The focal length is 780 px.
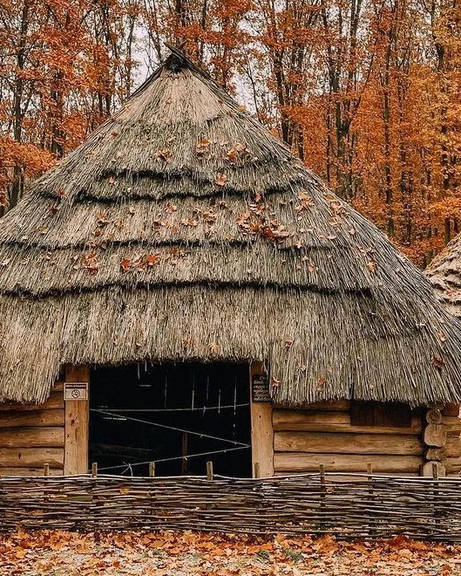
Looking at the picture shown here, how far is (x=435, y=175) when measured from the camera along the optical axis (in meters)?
28.3

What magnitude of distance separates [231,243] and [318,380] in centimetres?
249

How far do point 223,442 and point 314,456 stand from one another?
4.52 m

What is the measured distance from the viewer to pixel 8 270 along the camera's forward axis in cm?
1190

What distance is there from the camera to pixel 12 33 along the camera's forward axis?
2232 centimetres

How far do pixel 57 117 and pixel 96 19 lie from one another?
21.3 ft

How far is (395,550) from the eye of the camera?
944 cm

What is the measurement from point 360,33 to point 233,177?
729 inches

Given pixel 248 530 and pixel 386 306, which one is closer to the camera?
pixel 248 530

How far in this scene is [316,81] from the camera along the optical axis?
28666mm

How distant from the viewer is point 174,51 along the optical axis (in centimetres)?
1521

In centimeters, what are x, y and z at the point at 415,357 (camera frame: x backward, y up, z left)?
(-1112, -92, -251)

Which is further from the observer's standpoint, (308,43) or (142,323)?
(308,43)

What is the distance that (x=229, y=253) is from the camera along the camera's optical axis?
11.8m

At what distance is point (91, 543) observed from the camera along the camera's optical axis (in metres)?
9.48

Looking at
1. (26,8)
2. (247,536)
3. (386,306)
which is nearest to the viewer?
(247,536)

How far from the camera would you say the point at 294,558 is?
8950 mm

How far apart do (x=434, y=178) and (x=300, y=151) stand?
16.0 feet

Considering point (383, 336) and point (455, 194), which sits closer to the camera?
point (383, 336)

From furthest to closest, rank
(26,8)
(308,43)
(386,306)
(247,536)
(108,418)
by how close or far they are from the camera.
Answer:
1. (308,43)
2. (26,8)
3. (108,418)
4. (386,306)
5. (247,536)

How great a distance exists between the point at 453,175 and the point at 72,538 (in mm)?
21962

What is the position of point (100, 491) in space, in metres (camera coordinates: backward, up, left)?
(-9.83, -2.49, 1.62)

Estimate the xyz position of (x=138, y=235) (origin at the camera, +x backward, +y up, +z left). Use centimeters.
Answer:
(-1194, 82, 142)
